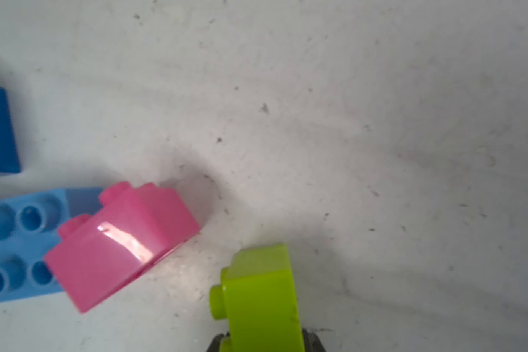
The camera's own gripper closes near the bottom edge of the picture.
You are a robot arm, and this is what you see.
Measured from the fingertips, the lime brick @ 263,313 is 3.2 centimeters away.
